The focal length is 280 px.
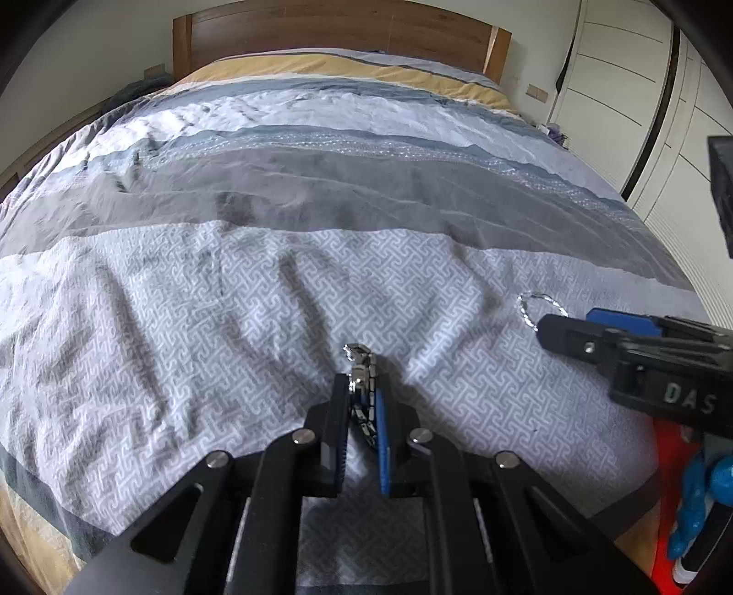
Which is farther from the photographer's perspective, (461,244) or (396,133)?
(396,133)

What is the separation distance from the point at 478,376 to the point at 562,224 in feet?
0.729

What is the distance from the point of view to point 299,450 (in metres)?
0.070

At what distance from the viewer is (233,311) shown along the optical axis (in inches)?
4.88

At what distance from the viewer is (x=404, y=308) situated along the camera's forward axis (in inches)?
5.48

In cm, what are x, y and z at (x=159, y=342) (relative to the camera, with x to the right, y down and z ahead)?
(-9.6, 1.6, 10.7)

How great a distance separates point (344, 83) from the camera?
628 mm

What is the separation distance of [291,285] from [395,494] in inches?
4.15

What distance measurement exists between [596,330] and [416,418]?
0.089 metres

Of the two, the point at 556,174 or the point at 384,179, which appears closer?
the point at 384,179

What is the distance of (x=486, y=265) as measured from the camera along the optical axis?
0.169 meters

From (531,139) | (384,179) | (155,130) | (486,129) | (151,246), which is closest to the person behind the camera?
(151,246)

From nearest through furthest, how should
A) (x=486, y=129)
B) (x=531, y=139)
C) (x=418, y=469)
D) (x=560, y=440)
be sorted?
(x=418, y=469)
(x=560, y=440)
(x=486, y=129)
(x=531, y=139)

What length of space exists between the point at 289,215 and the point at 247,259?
0.151 ft

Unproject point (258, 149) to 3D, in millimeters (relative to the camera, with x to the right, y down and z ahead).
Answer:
(-110, -167, 248)

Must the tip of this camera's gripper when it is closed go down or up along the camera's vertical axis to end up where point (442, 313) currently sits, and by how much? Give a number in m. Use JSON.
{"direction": "up", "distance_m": 0.032}

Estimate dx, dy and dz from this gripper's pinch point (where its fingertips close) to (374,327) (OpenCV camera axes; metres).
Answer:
(0.006, -0.026, 0.000)

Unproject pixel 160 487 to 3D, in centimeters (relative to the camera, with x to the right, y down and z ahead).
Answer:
(-7.5, 6.7, 6.8)

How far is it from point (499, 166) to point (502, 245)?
7.99 inches

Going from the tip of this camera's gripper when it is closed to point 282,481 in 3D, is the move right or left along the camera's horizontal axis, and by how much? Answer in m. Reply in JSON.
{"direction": "left", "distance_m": 0.019}

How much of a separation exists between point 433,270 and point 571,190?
386 millimetres

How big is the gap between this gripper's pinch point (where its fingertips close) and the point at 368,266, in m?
0.061

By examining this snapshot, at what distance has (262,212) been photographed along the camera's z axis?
0.558ft

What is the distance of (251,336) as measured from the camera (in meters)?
0.118

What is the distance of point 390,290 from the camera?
145 millimetres

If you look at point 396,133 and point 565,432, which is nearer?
point 565,432

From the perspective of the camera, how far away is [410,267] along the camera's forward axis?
15.6 centimetres
